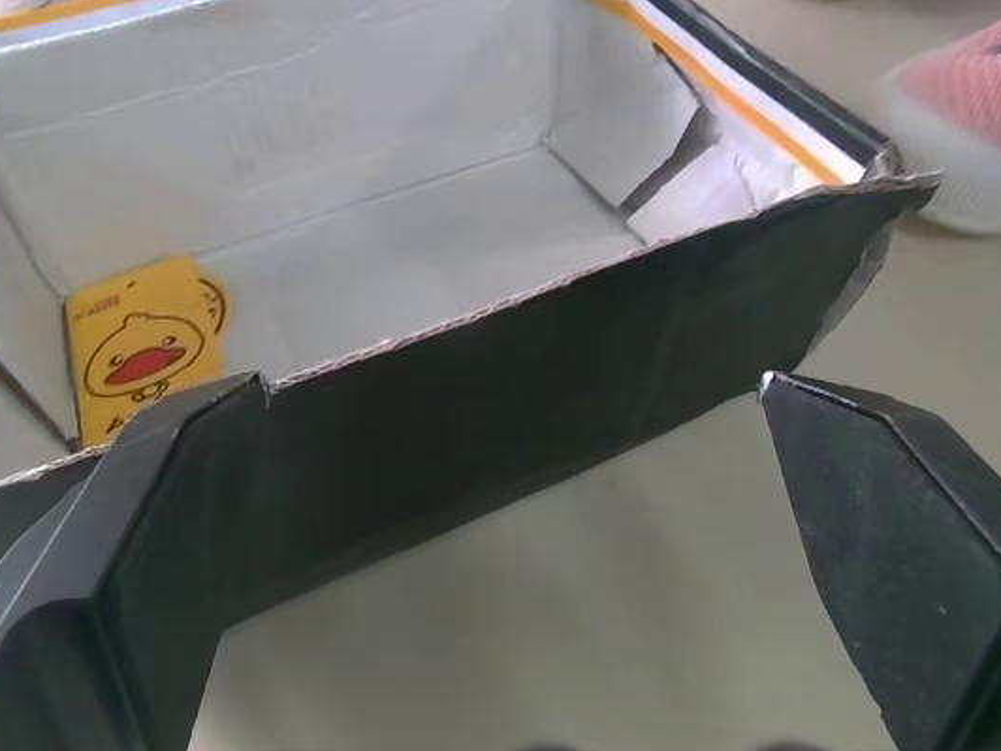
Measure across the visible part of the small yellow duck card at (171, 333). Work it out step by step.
Actual size ~ 4.8 cm
Edges: (72, 373), (229, 311)
Size in pixels = sqrt((229 - 72)**2 + (373 - 311)**2) = 169 px
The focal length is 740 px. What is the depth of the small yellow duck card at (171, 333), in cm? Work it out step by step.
Distance from the camera = focal length * actual size / size in pixels = 740 * 4.8 / 169 = 21.0 cm
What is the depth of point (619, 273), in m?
0.130
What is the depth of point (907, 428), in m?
0.077
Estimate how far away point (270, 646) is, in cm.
15.7
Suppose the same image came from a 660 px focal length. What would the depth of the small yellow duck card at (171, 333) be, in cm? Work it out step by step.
Distance from the camera = focal length * actual size / size in pixels = 660 * 4.8 / 169 = 18.7 cm
